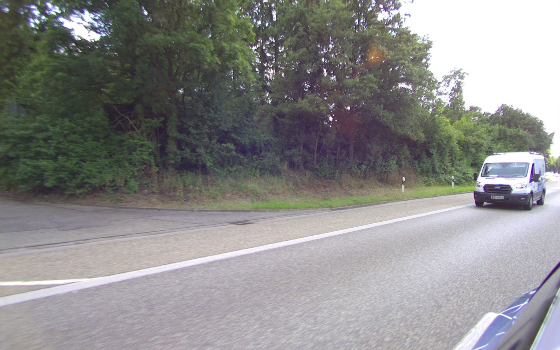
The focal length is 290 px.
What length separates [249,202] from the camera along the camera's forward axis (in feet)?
37.7

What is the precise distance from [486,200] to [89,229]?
14863 millimetres

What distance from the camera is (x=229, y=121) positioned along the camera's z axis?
13121mm

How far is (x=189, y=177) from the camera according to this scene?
11303 millimetres

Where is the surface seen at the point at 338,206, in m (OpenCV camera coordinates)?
(2.58, 1.39, 12.11)

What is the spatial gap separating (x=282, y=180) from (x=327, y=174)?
3692 mm

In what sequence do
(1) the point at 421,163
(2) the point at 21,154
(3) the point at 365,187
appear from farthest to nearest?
1. (1) the point at 421,163
2. (3) the point at 365,187
3. (2) the point at 21,154

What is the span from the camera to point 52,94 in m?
10.8

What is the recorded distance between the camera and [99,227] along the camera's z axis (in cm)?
717

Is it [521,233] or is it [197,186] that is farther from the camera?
[197,186]

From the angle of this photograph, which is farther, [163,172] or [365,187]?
[365,187]

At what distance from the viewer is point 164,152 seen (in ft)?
41.7

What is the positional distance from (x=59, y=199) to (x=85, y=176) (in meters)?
1.10

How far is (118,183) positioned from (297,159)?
374 inches

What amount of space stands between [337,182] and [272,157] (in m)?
4.24

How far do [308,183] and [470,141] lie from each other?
2968 cm

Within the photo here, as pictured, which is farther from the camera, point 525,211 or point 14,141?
point 525,211

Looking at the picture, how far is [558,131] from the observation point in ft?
236

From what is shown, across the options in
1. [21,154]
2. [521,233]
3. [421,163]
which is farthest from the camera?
[421,163]

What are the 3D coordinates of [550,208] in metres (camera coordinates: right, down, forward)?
(11.52, 1.52, 12.18)

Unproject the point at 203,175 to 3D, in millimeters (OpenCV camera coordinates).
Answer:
(-3140, 146, 12461)

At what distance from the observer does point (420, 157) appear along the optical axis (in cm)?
2680

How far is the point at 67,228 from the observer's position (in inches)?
272
